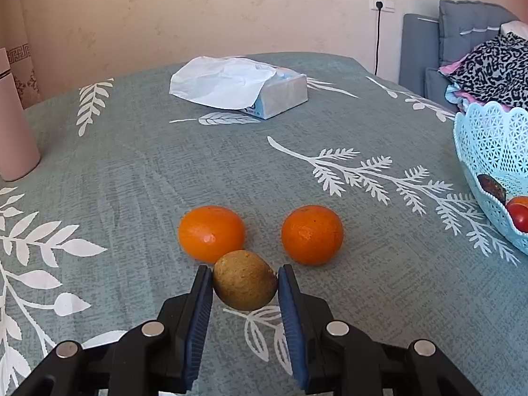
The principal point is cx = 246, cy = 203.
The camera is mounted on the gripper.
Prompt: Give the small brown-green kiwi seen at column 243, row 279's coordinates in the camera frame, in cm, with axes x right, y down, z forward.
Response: (0.0, 3.2, 11.4)

